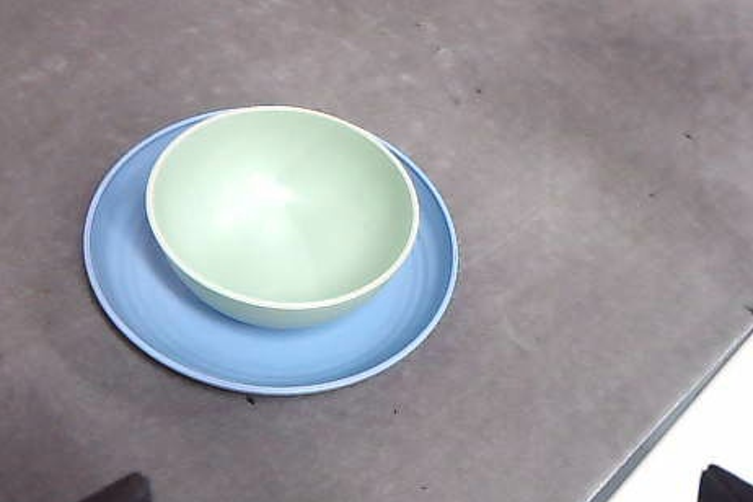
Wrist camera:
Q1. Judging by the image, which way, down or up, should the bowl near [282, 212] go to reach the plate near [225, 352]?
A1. down

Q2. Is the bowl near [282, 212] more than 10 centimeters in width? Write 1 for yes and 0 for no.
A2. 1

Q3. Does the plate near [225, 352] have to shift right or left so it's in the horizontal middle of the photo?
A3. right

